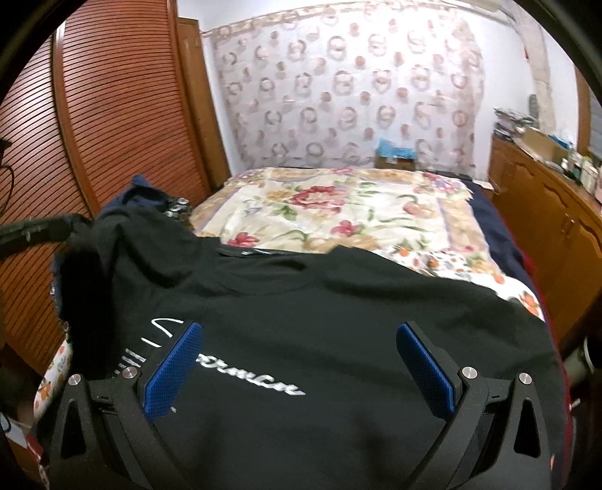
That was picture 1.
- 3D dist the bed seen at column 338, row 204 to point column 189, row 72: 1.144m.
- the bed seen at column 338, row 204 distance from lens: 0.913m.
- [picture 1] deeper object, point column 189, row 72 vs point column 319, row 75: Point column 319, row 75.
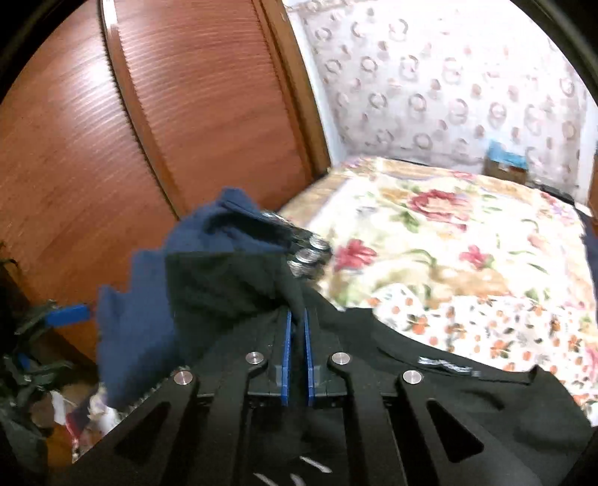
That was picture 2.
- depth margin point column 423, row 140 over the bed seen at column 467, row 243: 0.864m.
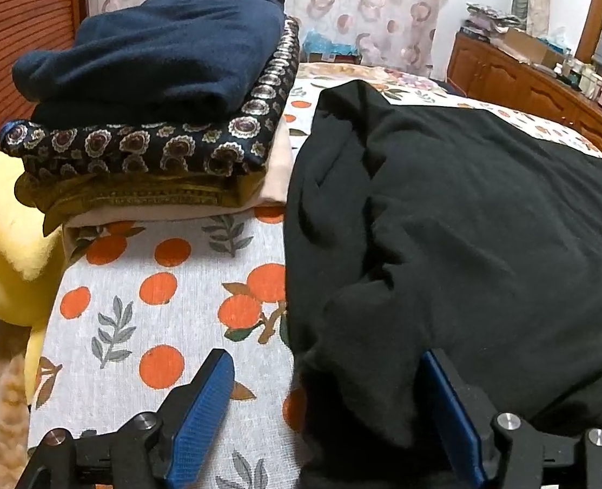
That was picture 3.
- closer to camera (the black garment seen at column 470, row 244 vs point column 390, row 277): Point column 390, row 277.
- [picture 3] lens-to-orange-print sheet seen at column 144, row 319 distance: 0.140m.
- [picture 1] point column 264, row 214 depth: 0.912m.
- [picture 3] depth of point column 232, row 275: 0.160m.
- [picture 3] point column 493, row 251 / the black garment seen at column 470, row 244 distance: 0.020m.
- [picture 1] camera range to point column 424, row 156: 1.515m.
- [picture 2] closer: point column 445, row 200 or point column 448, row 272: Point column 448, row 272.
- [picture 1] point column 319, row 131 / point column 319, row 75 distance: 0.484m.
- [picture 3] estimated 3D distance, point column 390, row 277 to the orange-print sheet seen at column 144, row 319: 0.110m.
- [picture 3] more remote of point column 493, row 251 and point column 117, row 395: Point column 493, row 251.
